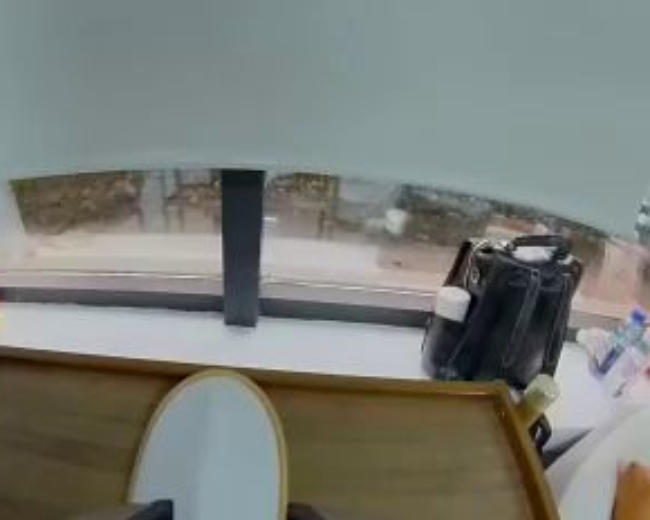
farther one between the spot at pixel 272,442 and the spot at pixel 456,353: The spot at pixel 456,353.
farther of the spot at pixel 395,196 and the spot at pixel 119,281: The spot at pixel 395,196.
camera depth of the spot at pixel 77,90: 43.6 cm.
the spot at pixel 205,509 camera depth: 16.3 cm.
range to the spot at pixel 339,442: 23.6 cm.
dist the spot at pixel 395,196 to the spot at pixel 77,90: 76.2 cm.
